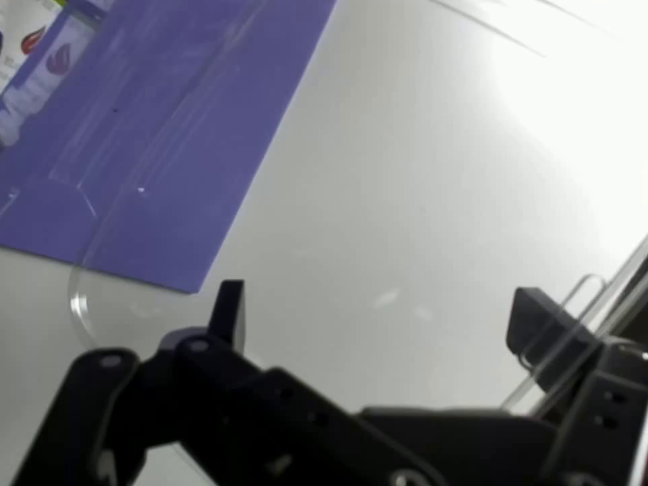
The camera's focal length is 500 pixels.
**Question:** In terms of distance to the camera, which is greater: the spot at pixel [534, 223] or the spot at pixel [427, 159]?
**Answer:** the spot at pixel [534, 223]

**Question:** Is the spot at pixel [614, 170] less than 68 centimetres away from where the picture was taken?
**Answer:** yes

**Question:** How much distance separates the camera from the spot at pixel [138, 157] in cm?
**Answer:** 22.4 centimetres

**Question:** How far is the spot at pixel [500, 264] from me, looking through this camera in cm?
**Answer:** 38.7 centimetres

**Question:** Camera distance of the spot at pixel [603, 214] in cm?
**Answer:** 42.7 centimetres

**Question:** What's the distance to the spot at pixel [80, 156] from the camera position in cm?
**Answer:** 21.1 centimetres

